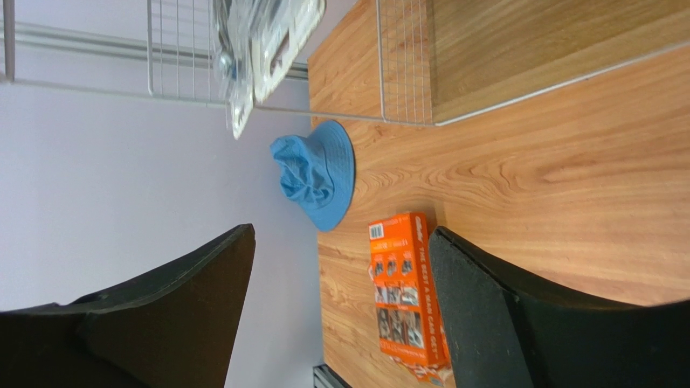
<question>What distance along the pointing axis separates the jaws from the orange multi-pack? Round it.</question>
<answer>In the pointing direction, the distance still to close between the jaws and the orange multi-pack is 7 centimeters.</answer>
<question>Does the orange multi-pack appear on the left or right relative to the tool tip?</question>
<answer>Relative to the end effector, the orange multi-pack falls on the right.</answer>
